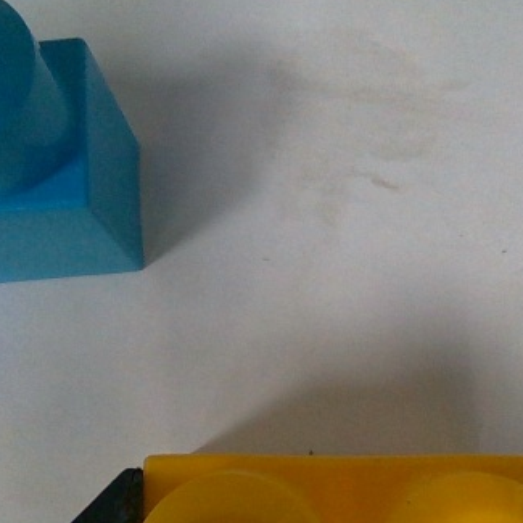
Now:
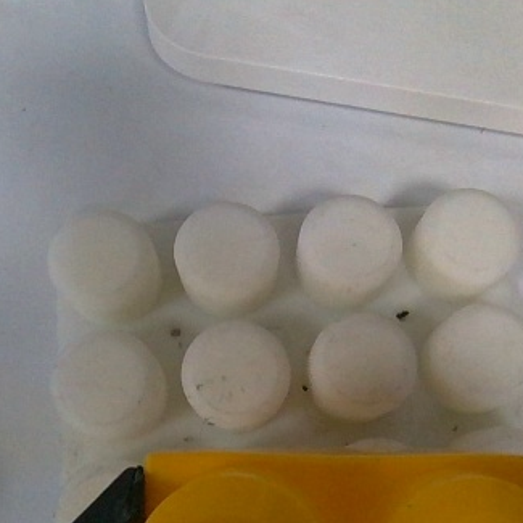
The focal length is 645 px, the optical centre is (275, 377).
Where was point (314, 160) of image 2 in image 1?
out of view
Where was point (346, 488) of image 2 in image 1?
moved
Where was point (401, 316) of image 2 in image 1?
out of view
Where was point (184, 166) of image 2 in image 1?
out of view
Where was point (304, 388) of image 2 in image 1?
out of view
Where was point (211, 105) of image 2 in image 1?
out of view
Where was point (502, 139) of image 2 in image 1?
out of view
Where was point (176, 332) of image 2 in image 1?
out of view
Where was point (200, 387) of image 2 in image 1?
out of view
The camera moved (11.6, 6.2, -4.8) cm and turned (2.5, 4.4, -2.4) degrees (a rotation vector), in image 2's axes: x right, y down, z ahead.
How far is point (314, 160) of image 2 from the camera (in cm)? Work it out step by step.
Same point in image 1: out of view, so can't triangulate
Estimated depth ≈ 19.6 cm
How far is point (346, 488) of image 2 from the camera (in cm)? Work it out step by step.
Same point in image 1: it moved, so can't triangulate
Estimated depth ≈ 9.3 cm
